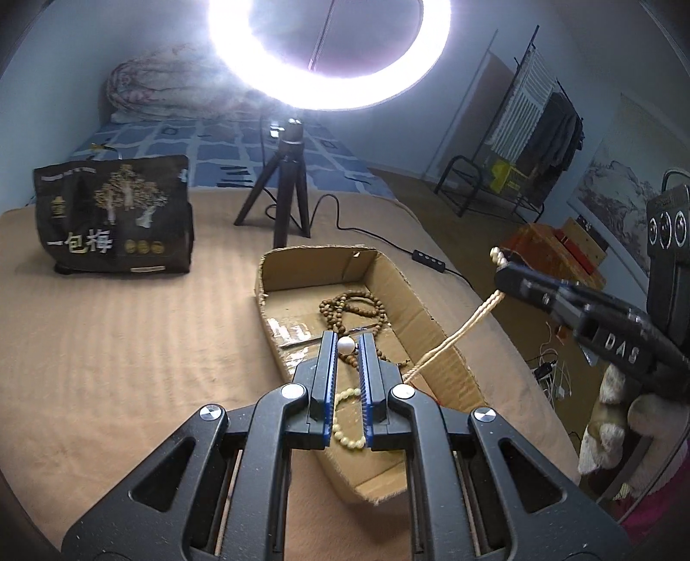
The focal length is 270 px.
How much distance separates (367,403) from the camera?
7.6cm

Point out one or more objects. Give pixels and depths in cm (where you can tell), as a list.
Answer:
- open cardboard box (408, 321): 32.0 cm
- brown wooden bead strand (354, 304)

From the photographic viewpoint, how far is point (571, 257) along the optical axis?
1.287 meters

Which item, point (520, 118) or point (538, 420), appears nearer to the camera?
point (538, 420)

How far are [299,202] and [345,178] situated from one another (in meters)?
0.361

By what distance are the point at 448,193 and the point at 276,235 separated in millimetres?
2019

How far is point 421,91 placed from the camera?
4.879ft

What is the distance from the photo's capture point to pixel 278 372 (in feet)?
0.820

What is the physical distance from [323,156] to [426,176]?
1.556 meters

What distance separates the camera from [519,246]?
142.6 centimetres

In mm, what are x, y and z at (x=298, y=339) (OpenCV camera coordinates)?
(-52, 72, 280)

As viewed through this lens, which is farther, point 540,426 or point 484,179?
point 484,179

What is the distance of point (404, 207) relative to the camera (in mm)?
658

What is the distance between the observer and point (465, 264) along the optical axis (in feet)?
4.248

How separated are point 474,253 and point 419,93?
3.809 feet

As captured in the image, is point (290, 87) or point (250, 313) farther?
point (250, 313)

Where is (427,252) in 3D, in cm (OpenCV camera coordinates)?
(16.6, -4.2, 53.2)

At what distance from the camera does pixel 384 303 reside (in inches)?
13.88
